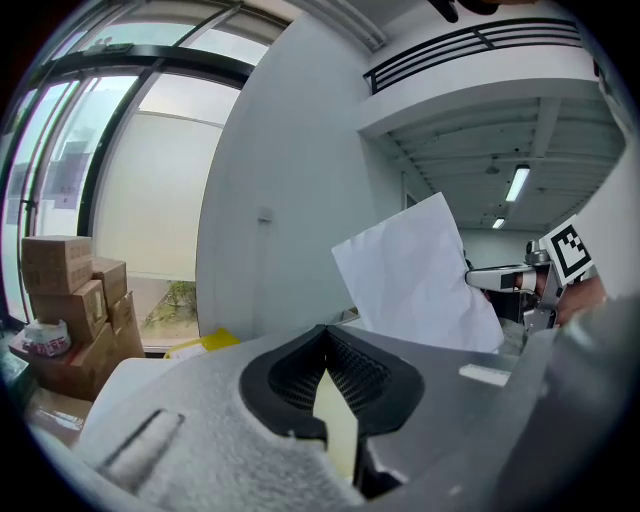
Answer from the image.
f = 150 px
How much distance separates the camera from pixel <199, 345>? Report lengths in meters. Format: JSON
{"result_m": 0.529}

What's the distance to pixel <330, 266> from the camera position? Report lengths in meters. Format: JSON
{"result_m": 1.268}

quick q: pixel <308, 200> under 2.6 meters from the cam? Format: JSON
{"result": true}

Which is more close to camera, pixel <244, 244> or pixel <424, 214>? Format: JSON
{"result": "pixel <424, 214>"}

